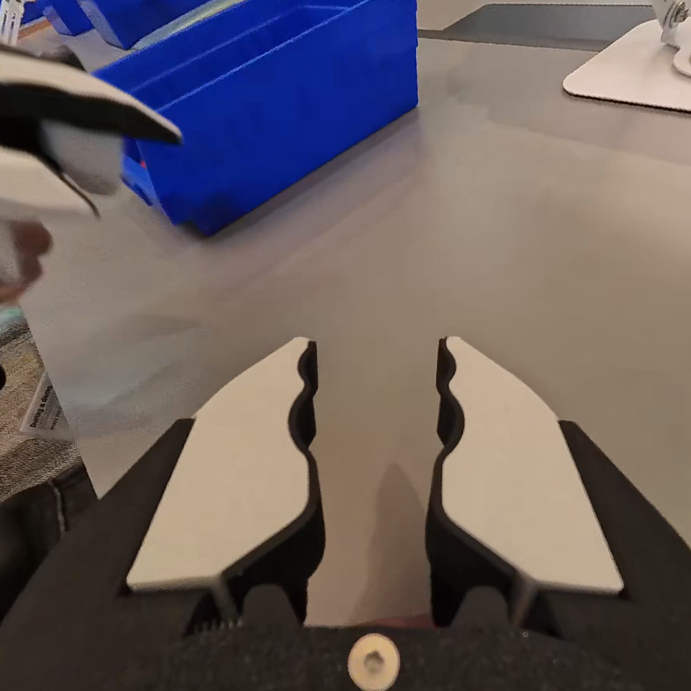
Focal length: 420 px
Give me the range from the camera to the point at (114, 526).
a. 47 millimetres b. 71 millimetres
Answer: b.
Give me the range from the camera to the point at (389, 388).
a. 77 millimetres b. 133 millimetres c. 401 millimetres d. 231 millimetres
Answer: d.
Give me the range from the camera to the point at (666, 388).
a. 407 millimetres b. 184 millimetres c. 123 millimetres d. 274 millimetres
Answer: b.
